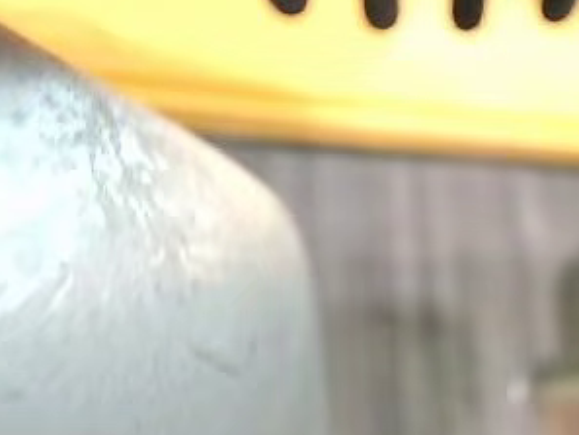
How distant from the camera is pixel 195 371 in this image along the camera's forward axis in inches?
4.97

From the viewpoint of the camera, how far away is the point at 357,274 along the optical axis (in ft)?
1.964

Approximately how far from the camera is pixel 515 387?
2.034 feet

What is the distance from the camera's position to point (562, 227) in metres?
0.673

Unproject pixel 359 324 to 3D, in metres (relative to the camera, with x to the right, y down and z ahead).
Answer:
(0.070, 0.104, 0.591)

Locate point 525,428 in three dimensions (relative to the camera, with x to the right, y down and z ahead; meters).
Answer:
(0.245, 0.218, 0.609)

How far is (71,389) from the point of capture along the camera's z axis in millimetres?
80

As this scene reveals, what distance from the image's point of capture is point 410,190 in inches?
24.80

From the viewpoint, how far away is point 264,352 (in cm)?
11.3

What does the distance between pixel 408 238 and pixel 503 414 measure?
205 millimetres

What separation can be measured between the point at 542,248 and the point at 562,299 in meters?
0.061

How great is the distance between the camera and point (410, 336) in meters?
0.601

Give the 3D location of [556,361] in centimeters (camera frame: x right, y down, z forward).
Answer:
(29.6, 16.1, 63.8)

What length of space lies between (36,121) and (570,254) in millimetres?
692

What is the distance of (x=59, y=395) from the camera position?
7.7 cm
